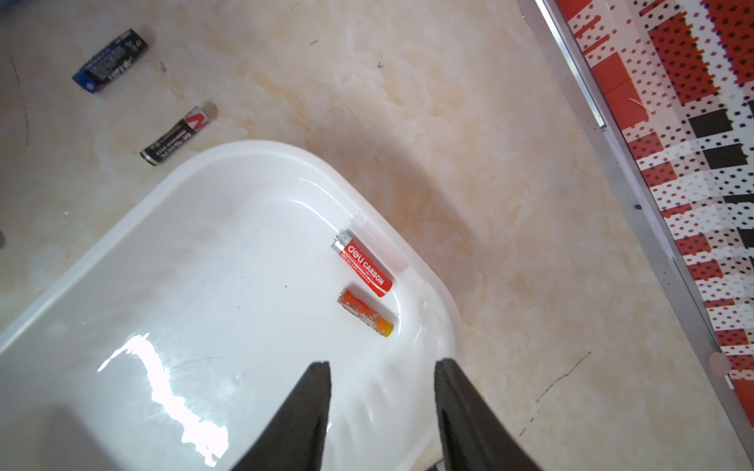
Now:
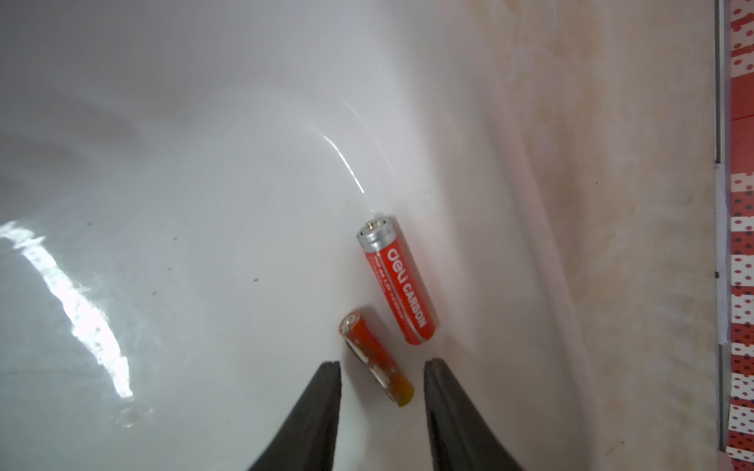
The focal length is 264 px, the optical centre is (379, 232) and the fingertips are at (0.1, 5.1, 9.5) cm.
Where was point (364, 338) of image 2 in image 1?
[351, 300]
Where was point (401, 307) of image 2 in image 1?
[366, 276]
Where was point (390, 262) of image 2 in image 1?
[351, 253]
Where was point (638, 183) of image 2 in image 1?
[526, 168]
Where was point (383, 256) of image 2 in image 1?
[346, 251]
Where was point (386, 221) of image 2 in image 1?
[344, 232]
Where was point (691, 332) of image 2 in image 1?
[619, 256]
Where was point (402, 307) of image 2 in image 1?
[366, 276]
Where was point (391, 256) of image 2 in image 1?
[350, 250]
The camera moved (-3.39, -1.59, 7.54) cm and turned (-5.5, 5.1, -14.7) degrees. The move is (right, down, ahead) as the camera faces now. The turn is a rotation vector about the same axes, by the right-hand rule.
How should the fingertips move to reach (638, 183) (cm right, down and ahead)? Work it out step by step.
Same point in image 1: (526, 168)
Lens distortion: small
Without the rotation = (526, 168) rotated by (5.5, -5.1, 14.7) degrees = (514, 180)
Disparity in x = 514 − 638 = -124 px
Pixels from centre = 514 − 379 = 135 px
Depth = (focal length × move right − pixels from centre × move ahead) ÷ disparity = (264 × (-3.39) − 135 × 7.54) ÷ (-124) = (-894.96 − 1017.9) ÷ (-124) = -1912.86 ÷ (-124) = 15.4 cm
Right of the camera ≈ 15.2 cm
Down from the camera ≈ -2.7 cm
Offset = (right, down, depth) − fingertips = (15.2, -2.7, 15.4) − (0.1, 5.1, 9.5) = (15.1, -7.8, 5.9) cm
Would the fingertips close on that exact spot? no
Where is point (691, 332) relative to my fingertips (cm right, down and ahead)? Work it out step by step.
Same point in image 1: (619, 256)
Lens distortion: small
Without the rotation = (619, 256) rotated by (5.5, -5.1, 14.7) degrees = (567, 282)
Disparity in x = 567 − 691 = -124 px
Pixels from centre = 567 − 379 = 188 px
Depth = (focal length × move right − pixels from centre × move ahead) ÷ disparity = (264 × (-3.39) − 188 × 7.54) ÷ (-124) = (-894.96 − 1417.52) ÷ (-124) = -2312.48 ÷ (-124) = 18.6 cm
Right of the camera ≈ 22.1 cm
Down from the camera ≈ 6.7 cm
Offset = (right, down, depth) − fingertips = (22.1, 6.7, 18.6) − (0.1, 5.1, 9.5) = (22.0, 1.6, 9.1) cm
Would the fingertips close on that exact spot? no
